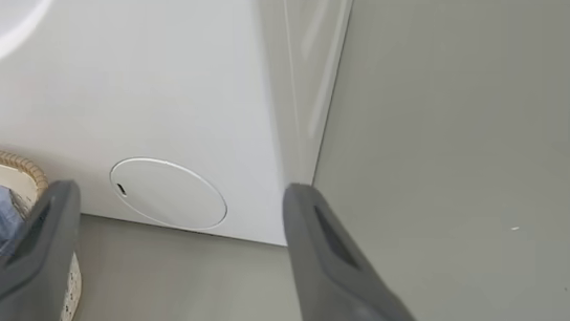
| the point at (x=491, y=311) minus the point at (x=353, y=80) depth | -17 centimeters |
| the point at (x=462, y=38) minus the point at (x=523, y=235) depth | 15 centimeters |
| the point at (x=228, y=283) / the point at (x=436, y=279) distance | 17 centimeters |
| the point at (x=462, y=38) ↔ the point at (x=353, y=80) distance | 14 centimeters |
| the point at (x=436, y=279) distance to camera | 47 centimeters |
